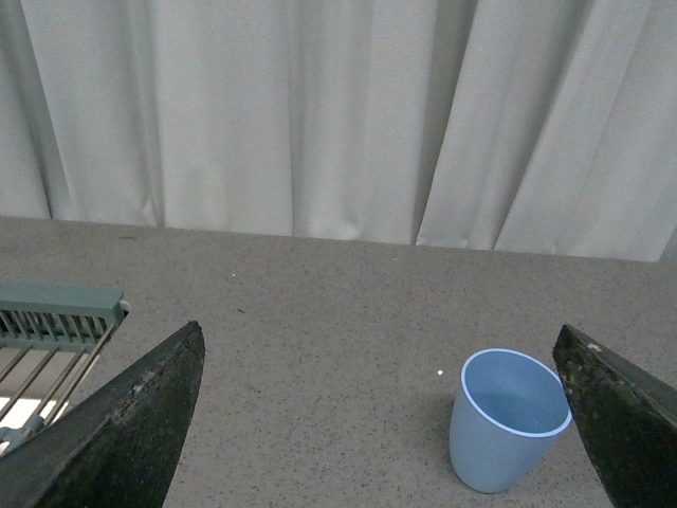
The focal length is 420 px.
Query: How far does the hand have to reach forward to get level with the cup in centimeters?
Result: About 16.5 cm.
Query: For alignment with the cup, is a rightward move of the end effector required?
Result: Yes.
